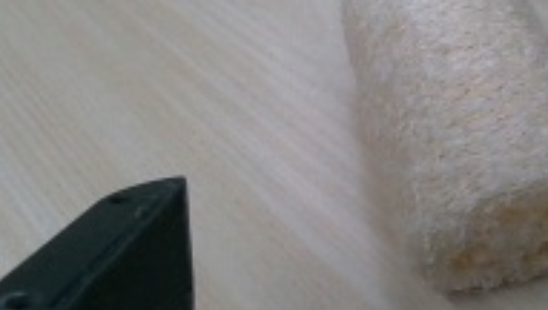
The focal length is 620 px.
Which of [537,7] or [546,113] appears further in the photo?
[537,7]

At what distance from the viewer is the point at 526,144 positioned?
0.362 ft

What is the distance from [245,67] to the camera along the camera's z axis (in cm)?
19.3

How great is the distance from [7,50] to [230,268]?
0.105m

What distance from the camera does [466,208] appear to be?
0.363 ft

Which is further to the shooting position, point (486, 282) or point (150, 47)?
point (150, 47)

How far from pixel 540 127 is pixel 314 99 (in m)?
0.082

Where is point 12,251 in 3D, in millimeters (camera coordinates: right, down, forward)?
(-65, 25, 173)

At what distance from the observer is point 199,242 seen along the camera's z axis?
16.6 centimetres

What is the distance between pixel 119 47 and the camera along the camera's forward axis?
20.4 cm

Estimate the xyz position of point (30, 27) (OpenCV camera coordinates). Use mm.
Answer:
(-75, -40, 214)

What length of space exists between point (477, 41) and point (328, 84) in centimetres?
6.5

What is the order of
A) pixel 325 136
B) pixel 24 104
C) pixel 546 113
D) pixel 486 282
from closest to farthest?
pixel 546 113, pixel 486 282, pixel 325 136, pixel 24 104

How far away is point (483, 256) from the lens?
126mm

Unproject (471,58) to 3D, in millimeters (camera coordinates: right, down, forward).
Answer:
(41, -20, 124)

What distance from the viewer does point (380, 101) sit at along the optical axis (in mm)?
139

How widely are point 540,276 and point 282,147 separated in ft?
0.253

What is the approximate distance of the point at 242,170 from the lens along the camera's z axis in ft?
0.573

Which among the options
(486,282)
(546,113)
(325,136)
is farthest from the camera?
(325,136)

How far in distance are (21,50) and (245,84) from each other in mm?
72

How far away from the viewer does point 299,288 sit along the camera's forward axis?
0.508 feet

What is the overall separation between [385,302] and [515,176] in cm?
5.5

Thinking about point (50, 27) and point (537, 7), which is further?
point (50, 27)
